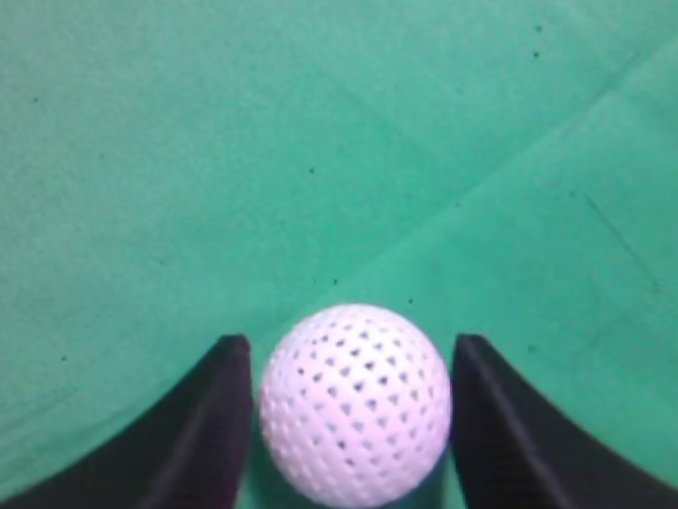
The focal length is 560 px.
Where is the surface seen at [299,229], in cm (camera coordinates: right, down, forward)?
(-1.0, -0.6, 14.0)

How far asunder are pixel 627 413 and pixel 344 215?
85 millimetres

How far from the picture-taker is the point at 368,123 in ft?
0.453

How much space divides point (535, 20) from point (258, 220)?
84mm

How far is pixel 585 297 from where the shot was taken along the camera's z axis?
14.0cm

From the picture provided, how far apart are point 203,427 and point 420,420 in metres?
0.040

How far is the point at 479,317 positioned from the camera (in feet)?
0.461

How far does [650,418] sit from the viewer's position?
0.465 feet

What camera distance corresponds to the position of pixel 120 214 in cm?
14.0

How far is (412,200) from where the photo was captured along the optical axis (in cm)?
13.9

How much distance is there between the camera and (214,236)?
0.140 metres

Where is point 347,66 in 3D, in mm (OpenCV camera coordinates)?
(2, -46, 137)

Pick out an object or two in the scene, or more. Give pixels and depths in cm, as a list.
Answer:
- ball (357, 404): 9.9 cm

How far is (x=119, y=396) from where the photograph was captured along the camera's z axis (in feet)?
0.468

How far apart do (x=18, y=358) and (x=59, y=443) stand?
23 millimetres

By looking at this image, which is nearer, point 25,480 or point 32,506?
point 32,506

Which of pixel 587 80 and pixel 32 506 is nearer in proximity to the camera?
pixel 32 506

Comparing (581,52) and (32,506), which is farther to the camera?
(581,52)
